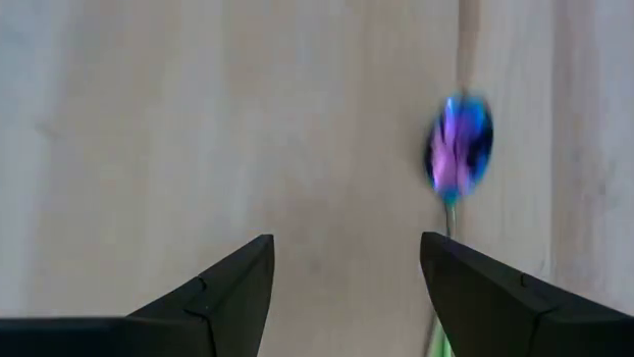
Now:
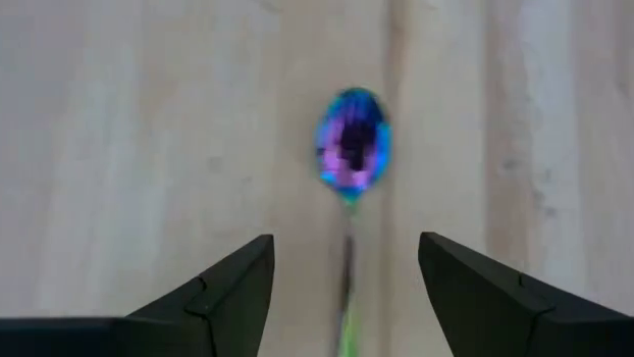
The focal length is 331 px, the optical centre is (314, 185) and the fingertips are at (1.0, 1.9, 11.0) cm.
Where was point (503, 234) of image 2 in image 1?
[568, 223]
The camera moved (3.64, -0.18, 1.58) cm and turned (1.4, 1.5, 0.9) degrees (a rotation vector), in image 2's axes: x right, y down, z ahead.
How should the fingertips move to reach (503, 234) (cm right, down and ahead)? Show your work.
Match in image 1: (568, 223)
Lens distortion: small
Without the rotation = (568, 223) rotated by (-1.4, -1.5, -0.9) degrees = (556, 227)
Shift in x = 556 - 503 = 53 px
Pixels from centre = 556 - 314 = 242 px
Depth = (focal length * move right - pixels from centre * move ahead) / shift = (331 * 3.64 - 242 * 1.58) / 53 = (1204.84 - 382.36) / 53 = 822.48 / 53 = 15.5 cm
Right of the camera = (x - centre x) * depth / focal length = (503 - 314) * 15.5 / 331 = 8.9 cm
Down from the camera = (y - centre y) * depth / focal length = (234 - 185) * 15.5 / 331 = 2.3 cm
Offset = (right, down, depth) - fingertips = (8.9, 2.3, 15.5) - (1.0, 1.9, 11.0) = (7.9, 0.4, 4.5) cm
Would the fingertips close on that exact spot? no
